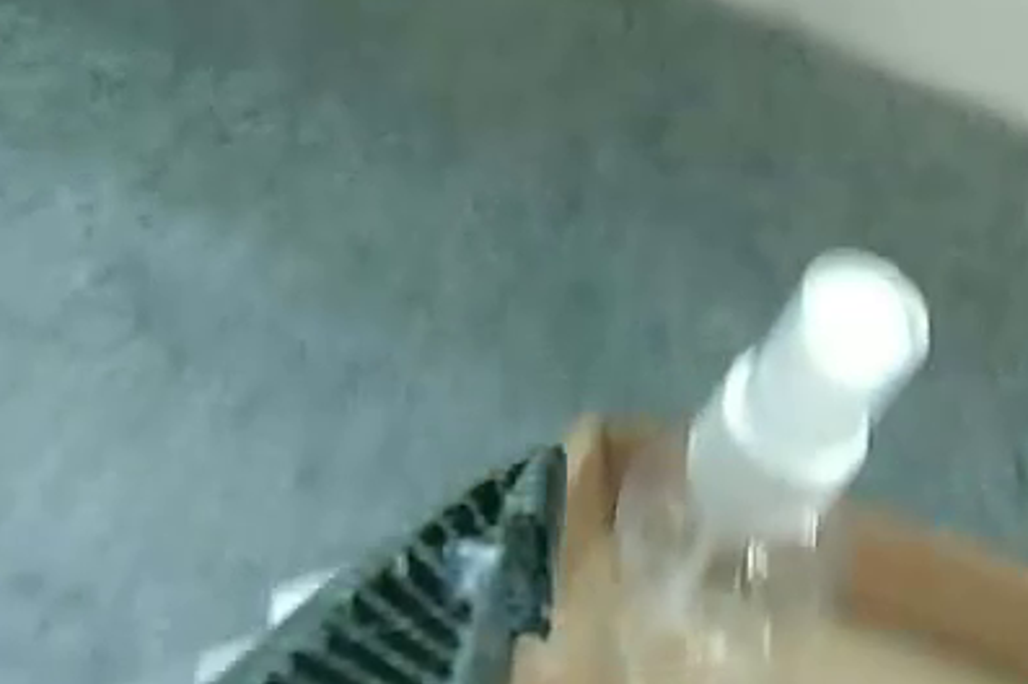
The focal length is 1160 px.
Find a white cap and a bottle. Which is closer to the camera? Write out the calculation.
White cap: pixel (780, 439), depth ≈ 16.0 cm
Bottle: pixel (728, 547), depth ≈ 18.7 cm
Comparison: 16.0 < 18.7
Closer to the camera: white cap
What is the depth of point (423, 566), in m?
0.10
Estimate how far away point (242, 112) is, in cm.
34.8
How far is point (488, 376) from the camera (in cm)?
30.4
